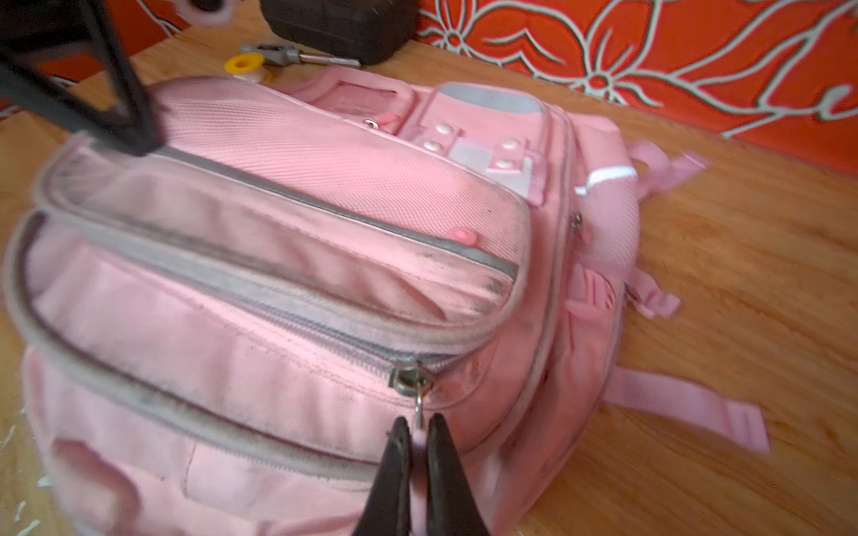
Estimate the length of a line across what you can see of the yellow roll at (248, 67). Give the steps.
True size ≈ 5.8 cm
Endpoints: (225, 67), (264, 67)
Apparent size = 264 - 225 = 39 px
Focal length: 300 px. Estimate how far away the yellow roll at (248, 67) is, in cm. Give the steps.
Distance from the camera = focal length · true size / apparent size = 300 · 5.8 / 39 = 44.6 cm
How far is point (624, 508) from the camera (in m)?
0.18
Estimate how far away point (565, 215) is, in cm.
23.5
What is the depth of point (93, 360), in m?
0.11
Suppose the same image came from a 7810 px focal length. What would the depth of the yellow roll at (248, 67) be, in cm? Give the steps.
Distance from the camera = focal length · true size / apparent size = 7810 · 5.8 / 39 = 1161.5 cm
